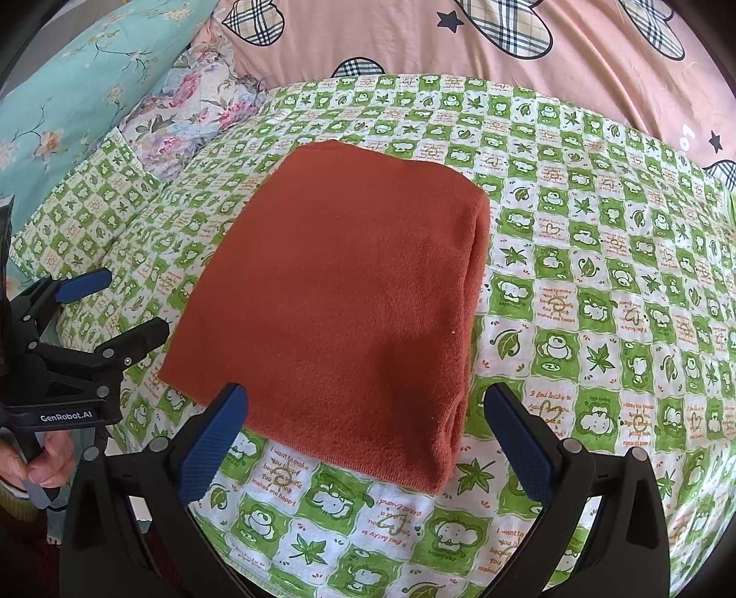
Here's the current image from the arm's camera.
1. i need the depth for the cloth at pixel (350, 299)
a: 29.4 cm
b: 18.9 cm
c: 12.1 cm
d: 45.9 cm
b
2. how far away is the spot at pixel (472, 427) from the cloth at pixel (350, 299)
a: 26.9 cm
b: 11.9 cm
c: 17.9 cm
b
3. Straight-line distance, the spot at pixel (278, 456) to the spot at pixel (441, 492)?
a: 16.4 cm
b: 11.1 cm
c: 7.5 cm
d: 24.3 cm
b
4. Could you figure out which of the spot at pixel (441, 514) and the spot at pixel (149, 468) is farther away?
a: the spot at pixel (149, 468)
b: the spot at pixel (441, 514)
b
